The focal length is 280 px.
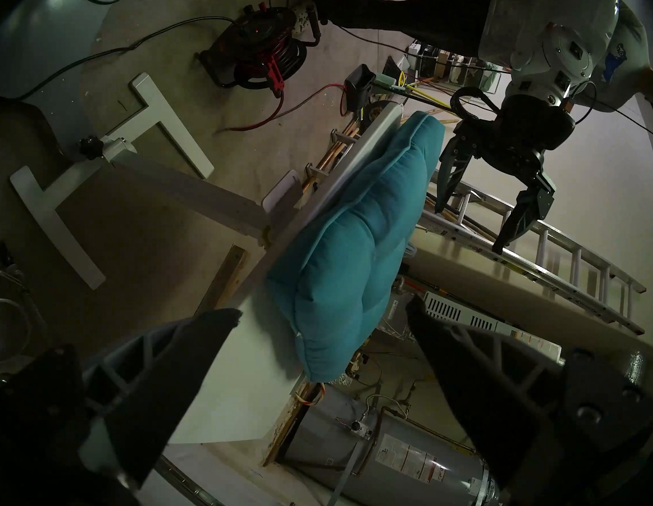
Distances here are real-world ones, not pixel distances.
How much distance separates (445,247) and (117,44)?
2.090 metres

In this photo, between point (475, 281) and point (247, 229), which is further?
point (475, 281)

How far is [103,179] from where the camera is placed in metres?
0.736

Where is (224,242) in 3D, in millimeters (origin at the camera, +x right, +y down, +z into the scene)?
(-516, -52, 1380)

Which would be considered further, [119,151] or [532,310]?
[532,310]

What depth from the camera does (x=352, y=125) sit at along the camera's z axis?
87.52 inches

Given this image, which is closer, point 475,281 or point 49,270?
point 49,270

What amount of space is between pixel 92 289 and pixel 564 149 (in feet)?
11.499

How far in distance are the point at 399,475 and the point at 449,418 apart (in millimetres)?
752

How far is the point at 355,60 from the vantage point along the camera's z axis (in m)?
1.859

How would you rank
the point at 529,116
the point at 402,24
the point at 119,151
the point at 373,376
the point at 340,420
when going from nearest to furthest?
1. the point at 529,116
2. the point at 119,151
3. the point at 402,24
4. the point at 340,420
5. the point at 373,376

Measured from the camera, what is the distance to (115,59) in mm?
613

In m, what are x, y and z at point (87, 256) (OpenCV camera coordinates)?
(-0.746, 0.016, 0.765)

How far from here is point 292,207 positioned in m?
0.414

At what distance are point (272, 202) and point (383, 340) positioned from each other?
1971mm

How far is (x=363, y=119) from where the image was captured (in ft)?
7.334

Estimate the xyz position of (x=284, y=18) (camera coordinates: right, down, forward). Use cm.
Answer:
(-14.4, -81.5, 84.5)

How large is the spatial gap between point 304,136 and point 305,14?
0.673m

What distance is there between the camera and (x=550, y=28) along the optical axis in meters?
0.247

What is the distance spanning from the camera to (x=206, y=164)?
1058 mm

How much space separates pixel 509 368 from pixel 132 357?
10.8 centimetres

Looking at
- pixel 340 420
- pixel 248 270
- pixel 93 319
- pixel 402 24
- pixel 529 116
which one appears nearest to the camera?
pixel 529 116

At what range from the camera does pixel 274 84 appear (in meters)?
0.851
